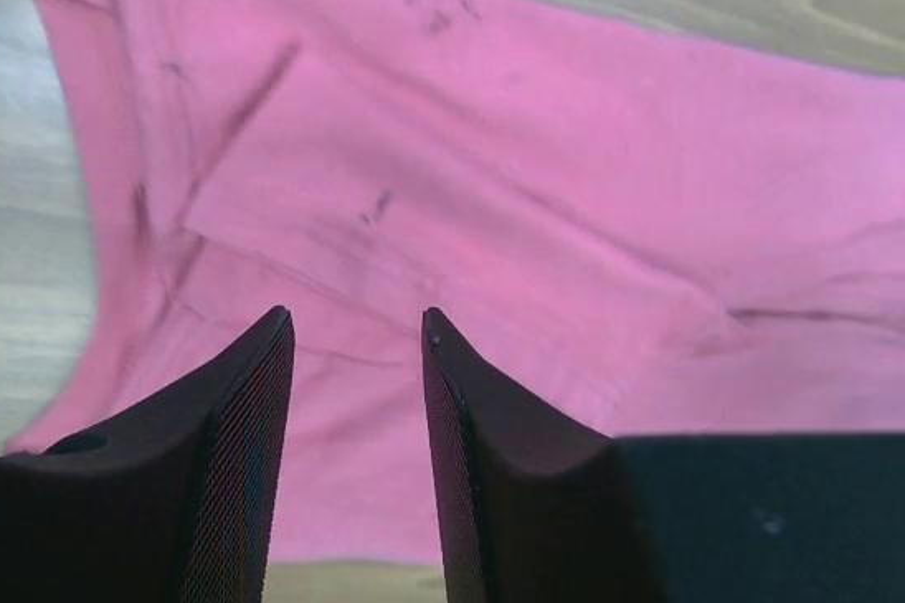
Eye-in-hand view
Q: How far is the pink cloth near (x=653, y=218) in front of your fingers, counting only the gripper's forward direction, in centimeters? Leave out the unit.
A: 10.3
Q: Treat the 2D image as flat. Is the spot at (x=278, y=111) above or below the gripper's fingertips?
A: above
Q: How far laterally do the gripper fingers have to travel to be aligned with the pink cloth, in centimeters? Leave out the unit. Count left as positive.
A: -12.4
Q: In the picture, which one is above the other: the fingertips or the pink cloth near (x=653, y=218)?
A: the pink cloth near (x=653, y=218)
